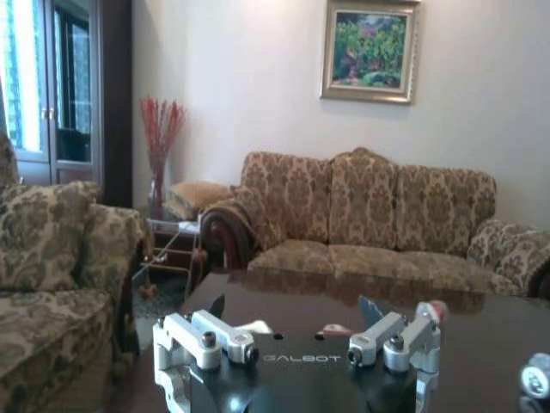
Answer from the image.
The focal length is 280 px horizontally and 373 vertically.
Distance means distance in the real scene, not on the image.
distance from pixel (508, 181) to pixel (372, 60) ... 1444 millimetres
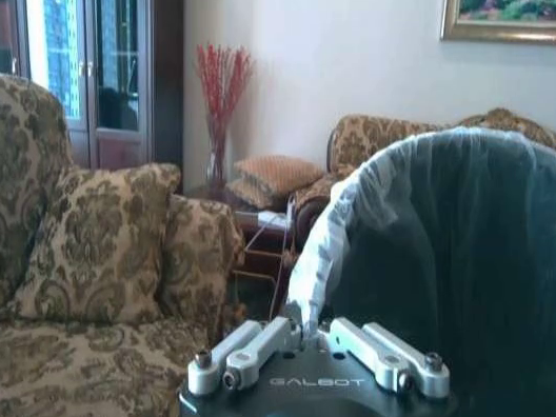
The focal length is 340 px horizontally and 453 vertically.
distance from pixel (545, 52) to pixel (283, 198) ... 1807 millimetres
